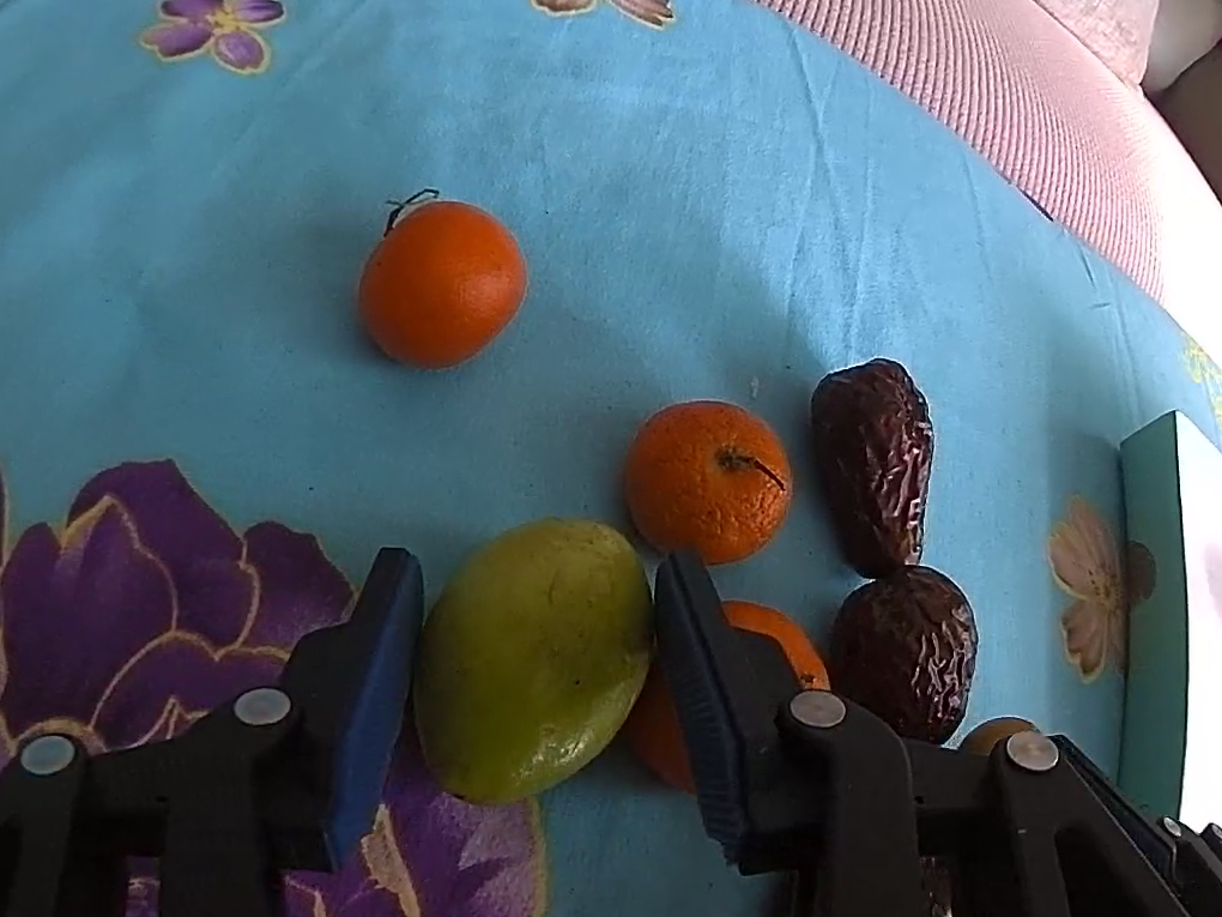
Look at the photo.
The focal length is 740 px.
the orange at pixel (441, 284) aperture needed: 31 millimetres
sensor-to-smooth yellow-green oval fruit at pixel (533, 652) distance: 106 millimetres
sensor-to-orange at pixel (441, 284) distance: 141 millimetres
